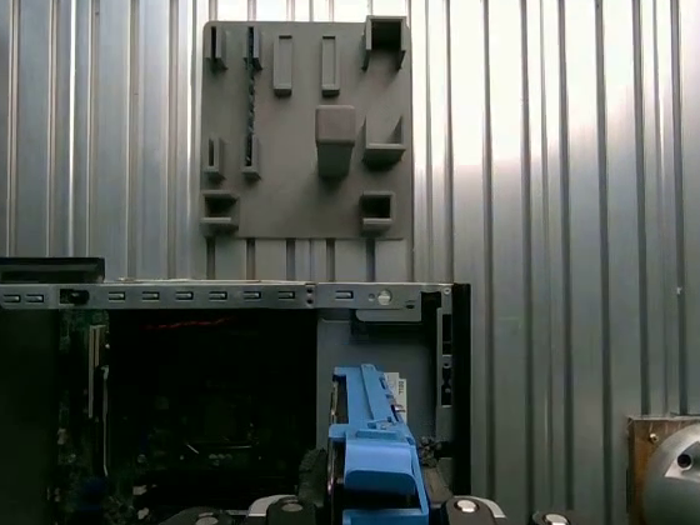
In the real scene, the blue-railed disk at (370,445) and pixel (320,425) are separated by 21 centimetres, point to point.
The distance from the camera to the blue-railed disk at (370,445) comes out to 13 centimetres.
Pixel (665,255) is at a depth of 50 centimetres.
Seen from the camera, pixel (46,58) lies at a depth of 49 centimetres.
